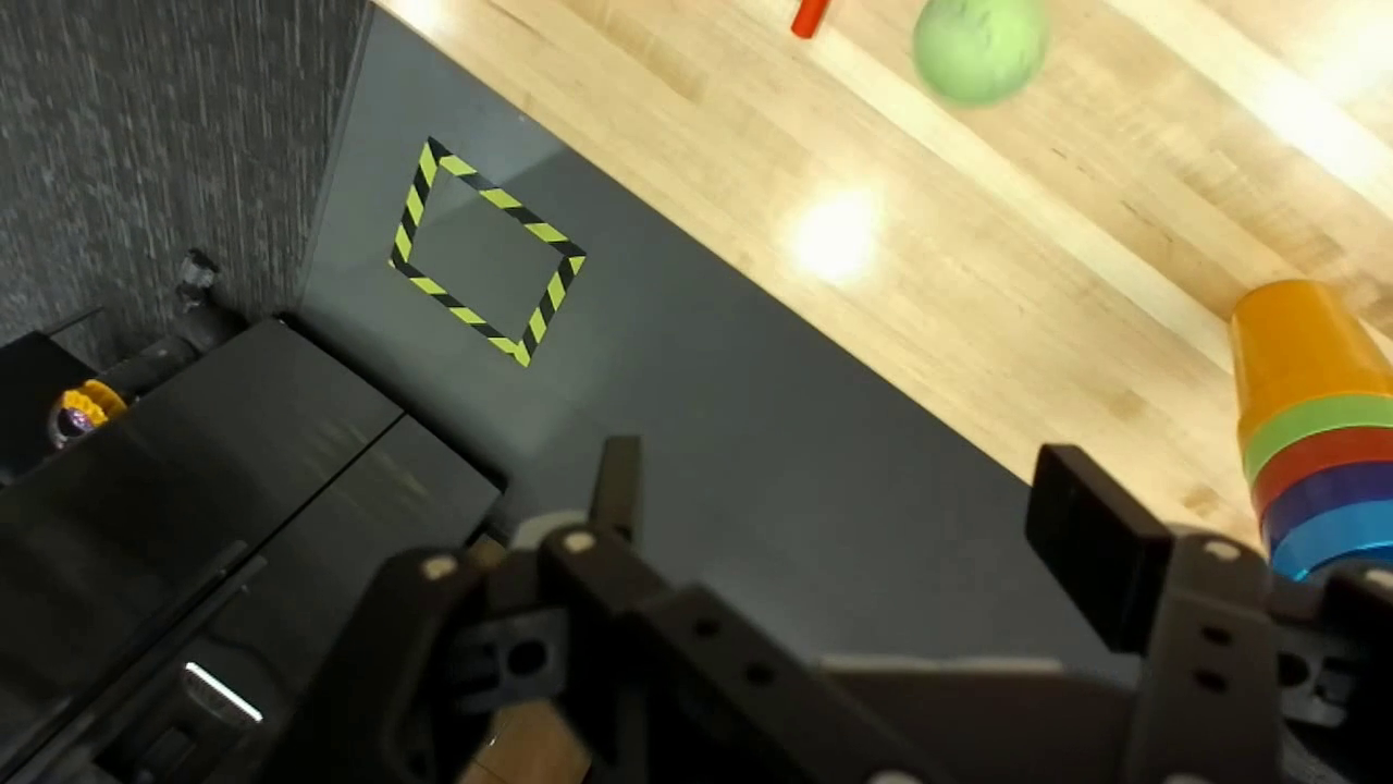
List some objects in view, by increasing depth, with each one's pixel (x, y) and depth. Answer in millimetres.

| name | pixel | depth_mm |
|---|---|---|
| stacked colorful cups | [1315, 391] | 421 |
| black cabinet | [172, 582] | 1870 |

